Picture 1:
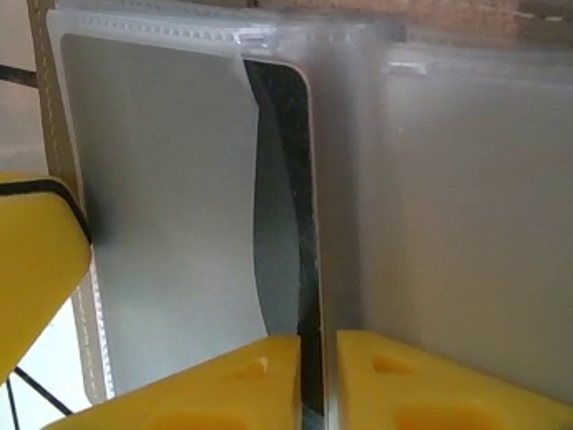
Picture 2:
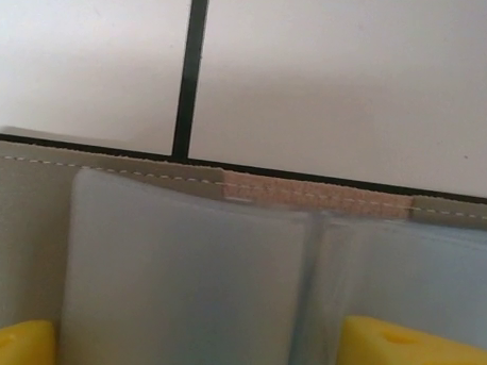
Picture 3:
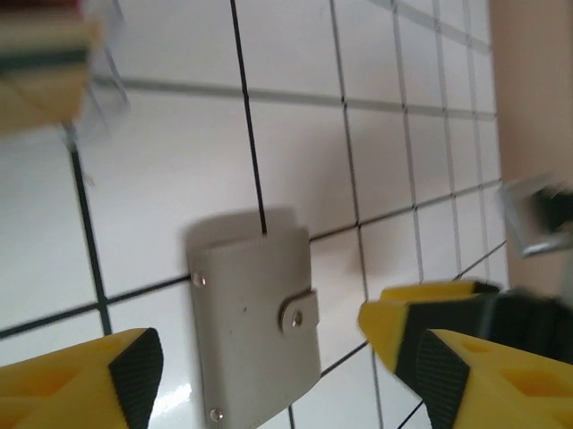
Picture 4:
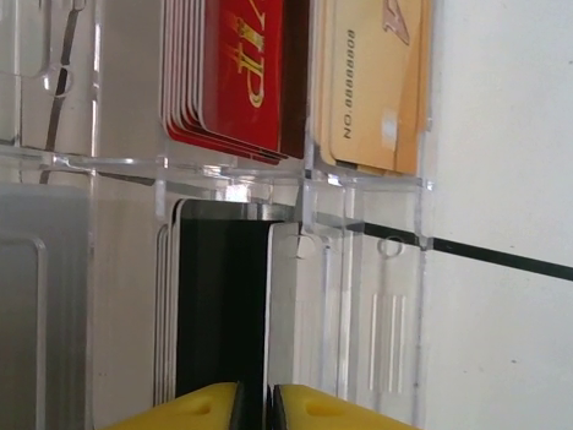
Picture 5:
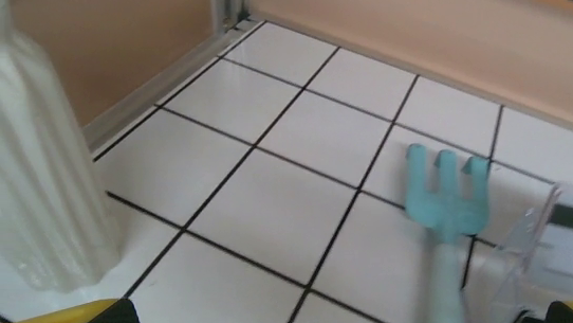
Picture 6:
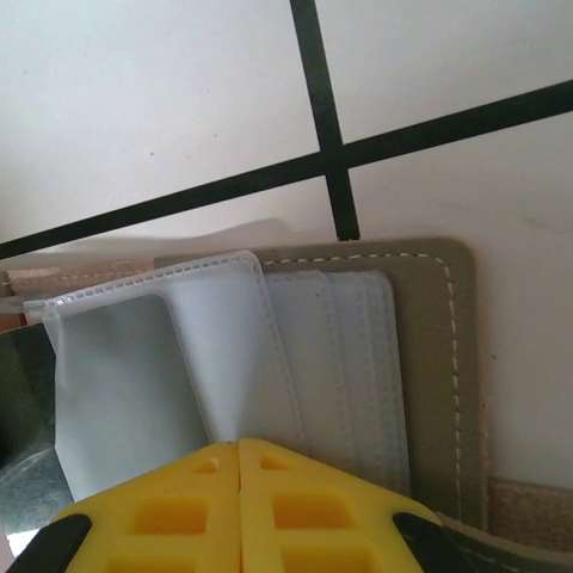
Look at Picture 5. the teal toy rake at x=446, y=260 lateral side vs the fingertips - Right
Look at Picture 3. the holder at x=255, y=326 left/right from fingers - 2 centimetres to the left
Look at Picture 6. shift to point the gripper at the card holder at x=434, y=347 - 3 centimetres to the right, then 3 centimetres up
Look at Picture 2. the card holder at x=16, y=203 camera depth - 9 centimetres
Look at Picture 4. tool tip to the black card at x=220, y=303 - 2 centimetres
